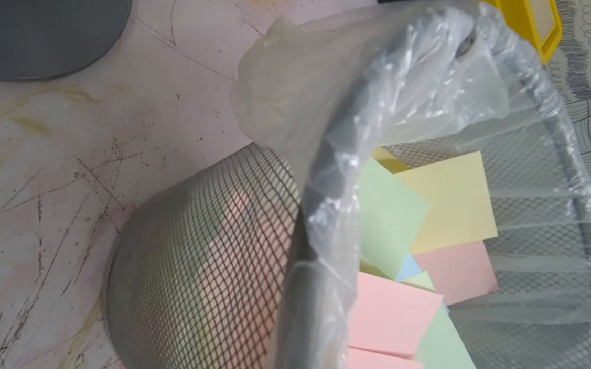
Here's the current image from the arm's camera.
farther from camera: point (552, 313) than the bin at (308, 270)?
yes
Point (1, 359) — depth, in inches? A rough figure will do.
about 9 in
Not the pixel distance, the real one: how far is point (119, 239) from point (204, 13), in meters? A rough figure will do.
about 0.23 m
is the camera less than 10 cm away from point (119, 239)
no
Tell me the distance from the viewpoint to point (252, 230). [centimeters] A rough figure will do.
about 14 cm
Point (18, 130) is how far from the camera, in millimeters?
about 247 mm
